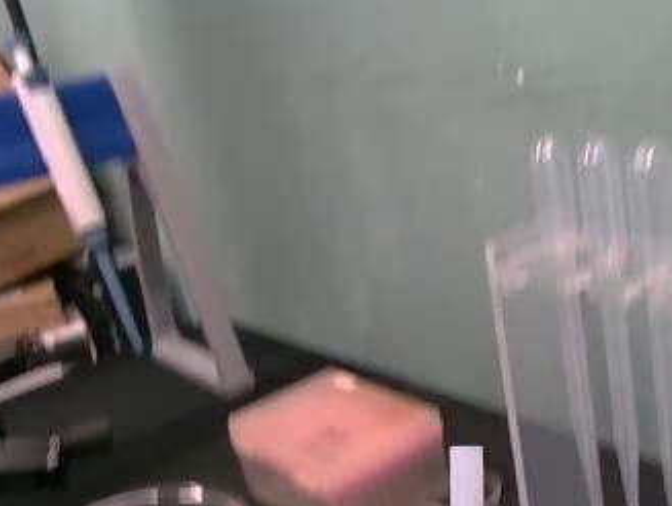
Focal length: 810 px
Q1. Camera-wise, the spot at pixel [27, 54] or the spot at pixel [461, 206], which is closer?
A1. The spot at pixel [27, 54].

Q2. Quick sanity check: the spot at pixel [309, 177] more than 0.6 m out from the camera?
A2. Yes.

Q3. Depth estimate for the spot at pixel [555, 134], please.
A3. ~0.803 m.

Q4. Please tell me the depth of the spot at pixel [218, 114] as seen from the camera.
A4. ~1.383 m.

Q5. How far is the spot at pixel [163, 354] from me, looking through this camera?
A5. ~0.790 m.

